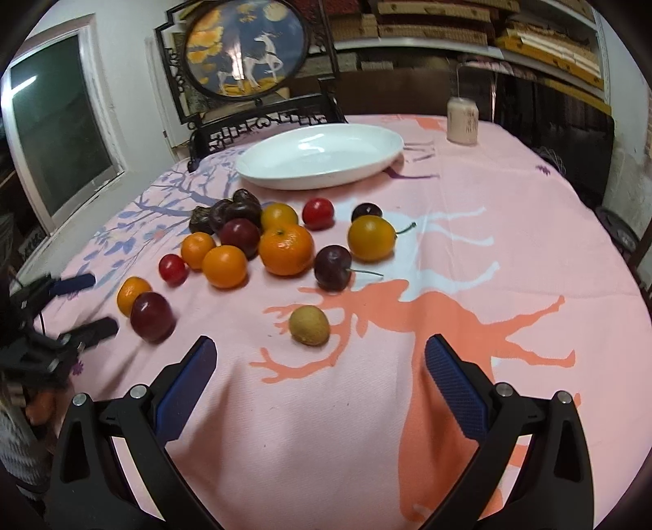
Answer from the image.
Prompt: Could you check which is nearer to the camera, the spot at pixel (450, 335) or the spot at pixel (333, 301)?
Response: the spot at pixel (450, 335)

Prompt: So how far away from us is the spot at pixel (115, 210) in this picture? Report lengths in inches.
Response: 38.3 inches

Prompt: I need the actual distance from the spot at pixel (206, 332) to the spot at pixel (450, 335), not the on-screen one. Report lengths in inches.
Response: 6.7 inches

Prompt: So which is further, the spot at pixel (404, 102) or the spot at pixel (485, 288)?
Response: the spot at pixel (404, 102)

